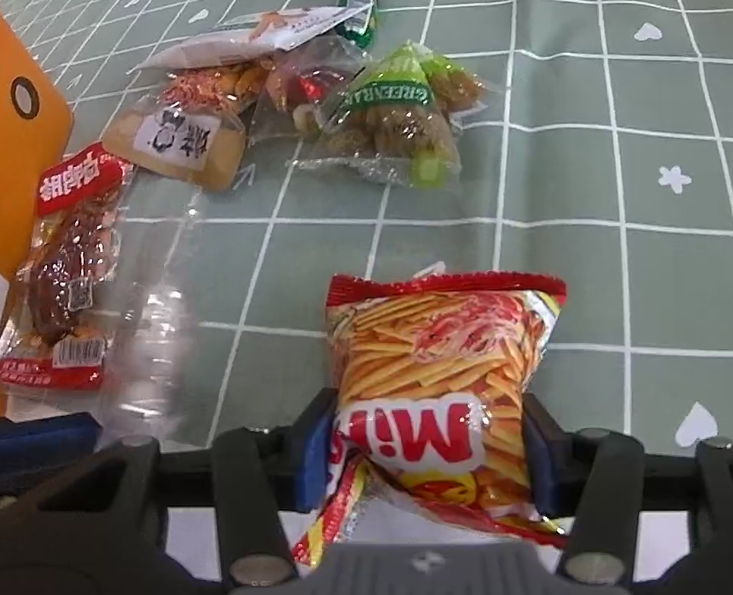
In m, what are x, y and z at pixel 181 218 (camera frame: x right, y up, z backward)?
(-0.085, 0.035, -0.249)

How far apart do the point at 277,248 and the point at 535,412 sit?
14.0 centimetres

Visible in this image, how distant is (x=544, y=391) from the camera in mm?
171

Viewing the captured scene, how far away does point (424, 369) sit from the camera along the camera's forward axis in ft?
0.40

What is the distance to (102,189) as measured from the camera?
0.26m

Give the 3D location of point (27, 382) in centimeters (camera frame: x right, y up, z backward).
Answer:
(-15.0, -3.8, -21.7)

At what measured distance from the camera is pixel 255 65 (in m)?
0.25

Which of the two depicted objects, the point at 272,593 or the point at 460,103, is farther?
the point at 460,103

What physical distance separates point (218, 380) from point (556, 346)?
0.396 ft

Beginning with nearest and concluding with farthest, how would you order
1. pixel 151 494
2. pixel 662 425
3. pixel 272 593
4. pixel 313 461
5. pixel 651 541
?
1. pixel 272 593
2. pixel 151 494
3. pixel 313 461
4. pixel 651 541
5. pixel 662 425

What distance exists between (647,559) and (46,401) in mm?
238

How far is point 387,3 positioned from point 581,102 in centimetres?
13.7

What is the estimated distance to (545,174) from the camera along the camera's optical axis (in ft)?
0.68

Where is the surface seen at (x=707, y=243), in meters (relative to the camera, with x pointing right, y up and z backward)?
(0.122, 0.018, -0.178)

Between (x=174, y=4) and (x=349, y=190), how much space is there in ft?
0.84

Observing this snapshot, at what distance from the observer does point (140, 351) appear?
0.724ft

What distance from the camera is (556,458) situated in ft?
0.31

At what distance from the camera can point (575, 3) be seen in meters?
0.25

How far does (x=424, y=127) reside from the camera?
0.19m

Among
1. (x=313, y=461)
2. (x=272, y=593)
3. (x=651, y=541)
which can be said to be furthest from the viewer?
(x=651, y=541)

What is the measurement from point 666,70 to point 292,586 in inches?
10.09

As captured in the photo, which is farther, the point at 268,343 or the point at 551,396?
the point at 268,343

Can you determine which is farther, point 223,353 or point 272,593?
point 223,353
